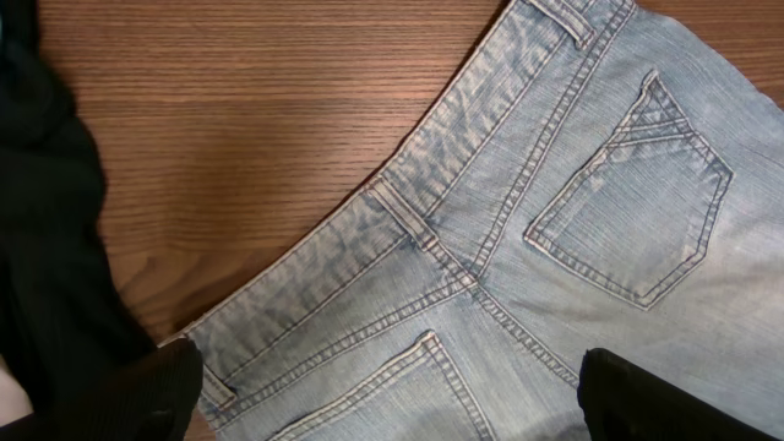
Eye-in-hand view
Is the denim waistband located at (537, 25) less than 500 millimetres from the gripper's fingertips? yes
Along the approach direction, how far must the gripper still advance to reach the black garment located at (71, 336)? 9.9 centimetres
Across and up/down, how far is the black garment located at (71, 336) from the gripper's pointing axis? 18.1 centimetres left, then 8.3 centimetres down
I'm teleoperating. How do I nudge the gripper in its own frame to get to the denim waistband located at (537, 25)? 9.3 centimetres right, then 7.4 centimetres up, then 21.4 centimetres forward
